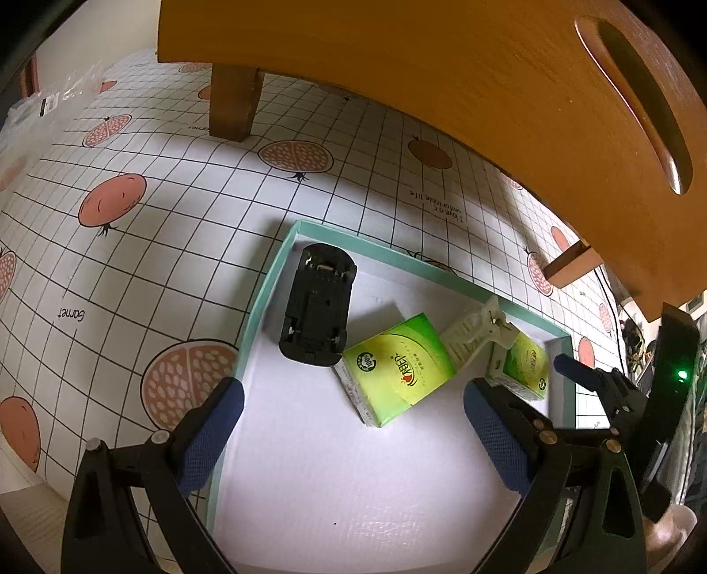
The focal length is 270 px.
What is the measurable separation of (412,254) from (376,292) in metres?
0.06

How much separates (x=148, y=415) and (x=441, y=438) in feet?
0.61

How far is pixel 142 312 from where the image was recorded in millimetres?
134

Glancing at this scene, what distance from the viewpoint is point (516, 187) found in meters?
0.38

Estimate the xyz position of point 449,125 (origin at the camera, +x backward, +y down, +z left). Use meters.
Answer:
(-0.076, -0.063, -0.034)

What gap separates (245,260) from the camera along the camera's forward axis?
171 millimetres

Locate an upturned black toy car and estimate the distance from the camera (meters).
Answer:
[319,303], 0.148 meters

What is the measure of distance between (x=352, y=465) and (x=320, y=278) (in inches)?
4.41

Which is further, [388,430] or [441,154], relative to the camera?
[441,154]

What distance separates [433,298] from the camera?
203 mm

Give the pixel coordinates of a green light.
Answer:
(681, 375)

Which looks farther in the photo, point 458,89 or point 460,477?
point 460,477

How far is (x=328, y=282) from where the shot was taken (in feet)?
0.51

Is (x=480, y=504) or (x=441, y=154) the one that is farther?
(x=441, y=154)

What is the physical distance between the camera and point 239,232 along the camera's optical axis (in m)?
0.18

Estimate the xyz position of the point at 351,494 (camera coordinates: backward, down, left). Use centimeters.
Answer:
(-13.2, 11.3, 0.0)

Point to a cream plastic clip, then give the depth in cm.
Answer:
(480, 334), 16.3 cm

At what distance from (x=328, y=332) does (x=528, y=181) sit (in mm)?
121

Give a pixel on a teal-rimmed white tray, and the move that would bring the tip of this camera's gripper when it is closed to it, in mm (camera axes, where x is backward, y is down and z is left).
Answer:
(270, 278), offset (-10, -48, 44)

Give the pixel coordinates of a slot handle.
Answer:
(641, 102)

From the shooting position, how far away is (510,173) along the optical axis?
0.09 metres

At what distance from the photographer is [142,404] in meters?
0.11
